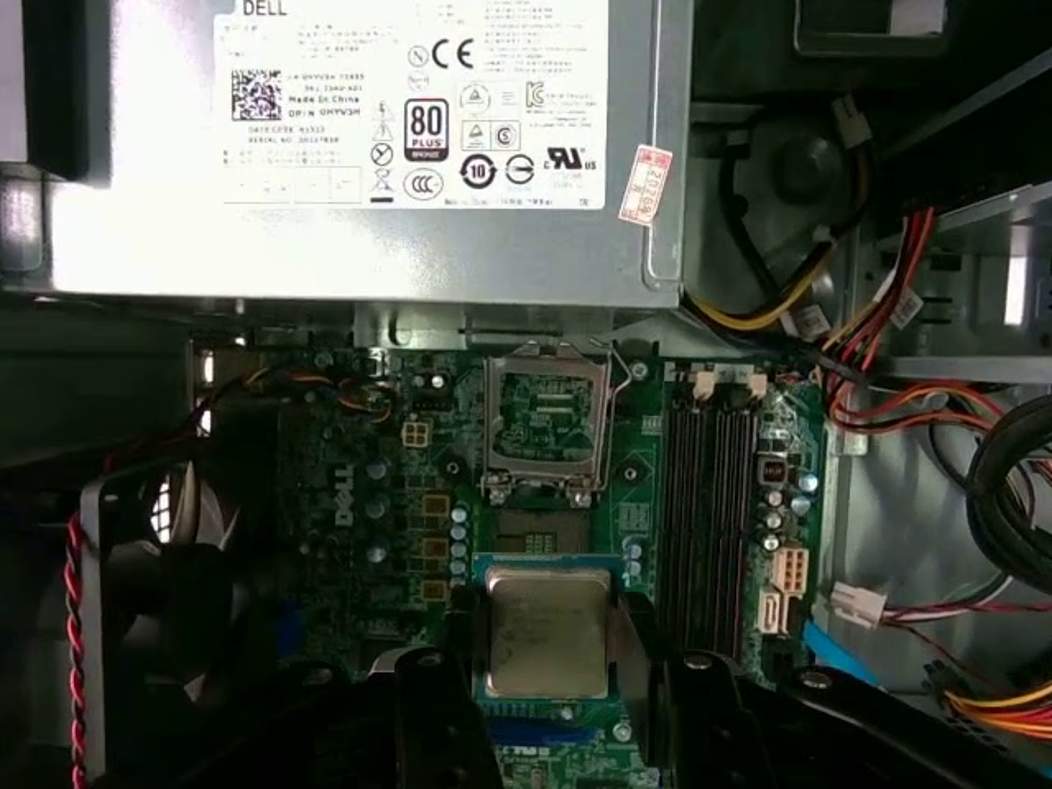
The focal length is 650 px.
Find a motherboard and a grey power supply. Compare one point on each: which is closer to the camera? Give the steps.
Motherboard: at (561, 477), depth ≈ 27.1 cm
Grey power supply: at (392, 152), depth ≈ 12.8 cm
Comparison: 12.8 < 27.1
Closer to the camera: grey power supply
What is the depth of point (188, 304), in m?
0.17
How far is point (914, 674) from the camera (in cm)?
28.8
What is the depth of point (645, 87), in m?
0.13
